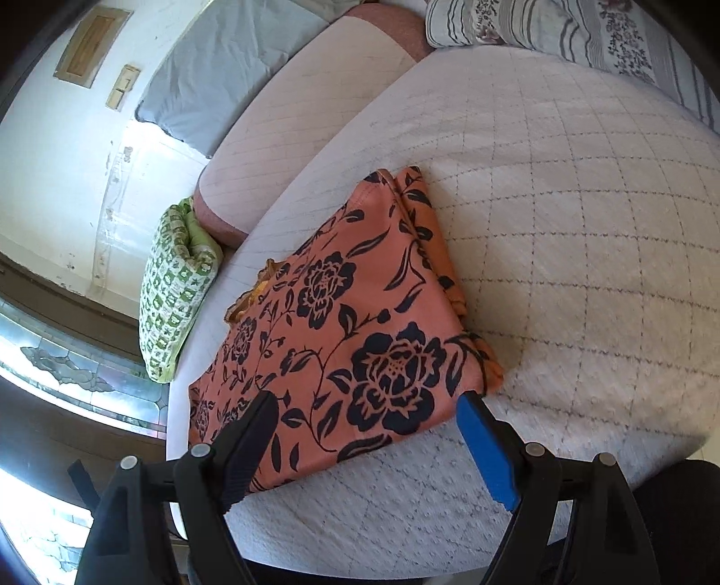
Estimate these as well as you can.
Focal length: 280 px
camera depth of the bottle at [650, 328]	not in frame
shallower of the spot at pixel [380, 112] and the spot at pixel [319, 395]	the spot at pixel [319, 395]
bed pixel	[584, 225]
